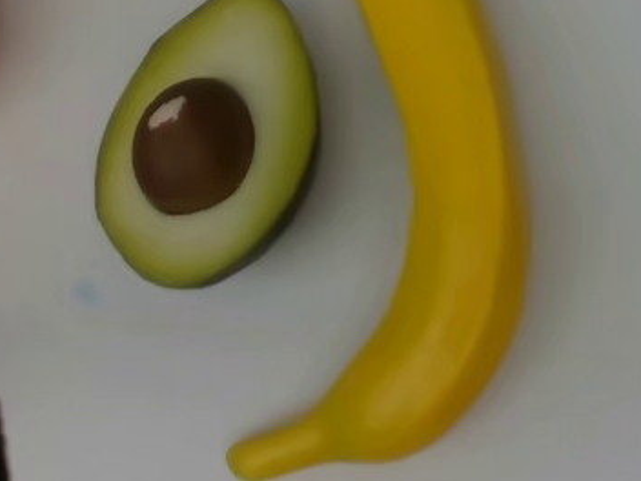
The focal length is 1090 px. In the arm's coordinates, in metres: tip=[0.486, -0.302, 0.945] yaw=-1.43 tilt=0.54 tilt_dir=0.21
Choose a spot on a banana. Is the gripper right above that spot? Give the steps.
Banana: at (441, 177)
Going straight down, the gripper lands at: (454, 373)
Gap right in the image ≈ -0.003 m
Gap up in the image ≈ 0.054 m
Image right, in the arm's axes = (cos(yaw), sin(yaw)) = (cos(-1.43), sin(-1.43)) = (0.140, -0.990)
Image up, in the arm's axes = (-sin(yaw), cos(yaw)) = (0.990, 0.140)
Move = gap right × image right + gap up × image up = -0.003 × (0.140, -0.990) + 0.054 × (0.990, 0.140) = (0.053, 0.011) m
Target = tip + move = (0.486, -0.302) + (0.053, 0.011) = (0.539, -0.291) m
Distance to move = √(0.053² + 0.011²) = 0.054 m
Lined up (within 0.02 m)? 0.054 ≥ 0.02, so no
